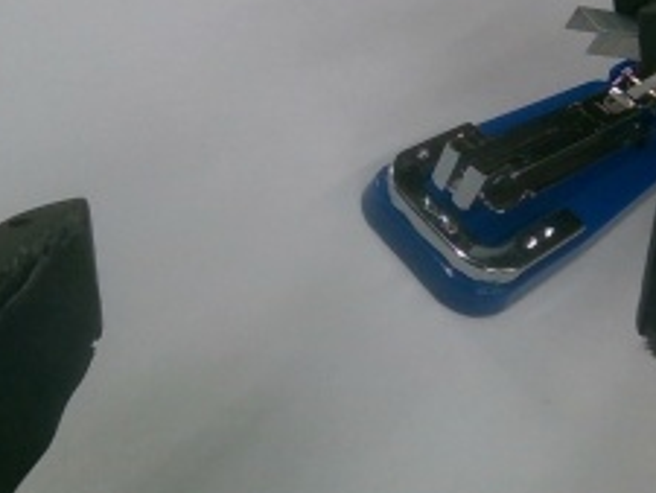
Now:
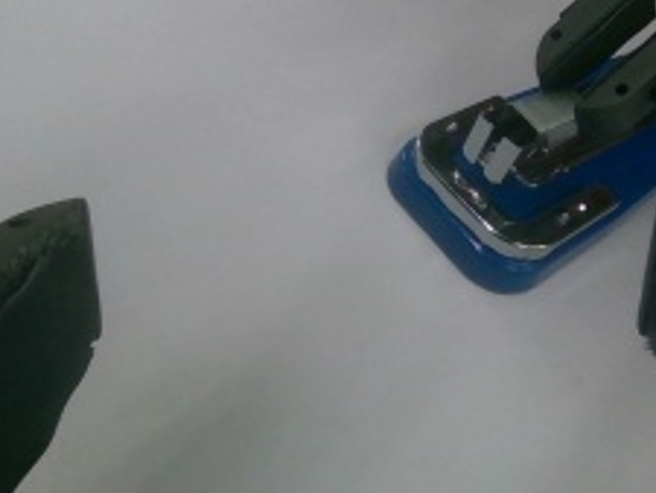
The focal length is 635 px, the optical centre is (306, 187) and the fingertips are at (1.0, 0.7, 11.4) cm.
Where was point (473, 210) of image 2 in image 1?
[444, 235]
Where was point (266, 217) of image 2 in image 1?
[246, 241]
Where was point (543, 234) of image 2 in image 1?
[511, 258]
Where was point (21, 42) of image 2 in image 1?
[8, 71]
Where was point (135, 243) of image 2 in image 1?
[123, 259]
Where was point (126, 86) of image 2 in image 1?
[113, 110]
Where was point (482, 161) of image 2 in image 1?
[450, 188]
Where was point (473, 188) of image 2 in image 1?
[444, 214]
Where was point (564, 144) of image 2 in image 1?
[532, 169]
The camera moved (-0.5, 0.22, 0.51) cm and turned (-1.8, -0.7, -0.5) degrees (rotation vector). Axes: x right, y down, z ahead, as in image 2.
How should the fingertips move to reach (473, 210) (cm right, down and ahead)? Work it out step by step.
In image 1: (444, 235)
Lens distortion: small
Corrected for the turn = (444, 235) rotated by (1.8, 0.7, 0.5) degrees = (452, 216)
Shift in x = 452 - 473 = -21 px
Pixels from centre = 452 - 306 = 146 px
Depth = (focal length * move right - pixels from centre * move ahead) / shift = (635 * (-0.5) - 146 * 0.51) / (-21) = (-317.5 - 74.46) / (-21) = -391.96 / (-21) = 18.7 cm
Right of the camera = (x - centre x) * depth / focal length = (473 - 306) * 18.7 / 635 = 4.9 cm
Down from the camera = (y - centre y) * depth / focal length = (210 - 187) * 18.7 / 635 = 0.7 cm
Offset = (right, down, depth) - fingertips = (4.9, 0.7, 18.7) - (1.0, 0.7, 11.4) = (3.9, 0.0, 7.3) cm
Would the fingertips close on that exact spot? no
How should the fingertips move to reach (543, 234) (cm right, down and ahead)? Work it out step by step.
In image 1: (511, 258)
Lens distortion: small
Corrected for the turn = (511, 258) rotated by (1.8, 0.7, 0.5) degrees = (518, 240)
Shift in x = 518 - 543 = -25 px
Pixels from centre = 518 - 306 = 212 px
Depth = (focal length * move right - pixels from centre * move ahead) / shift = (635 * (-0.5) - 212 * 0.51) / (-25) = (-317.5 - 108.12) / (-25) = -425.62 / (-25) = 17.0 cm
Right of the camera = (x - centre x) * depth / focal length = (543 - 306) * 17.0 / 635 = 6.3 cm
Down from the camera = (y - centre y) * depth / focal length = (234 - 187) * 17.0 / 635 = 1.3 cm
Offset = (right, down, depth) - fingertips = (6.3, 1.3, 17.0) - (1.0, 0.7, 11.4) = (5.3, 0.6, 5.6) cm
Would the fingertips close on that exact spot? no
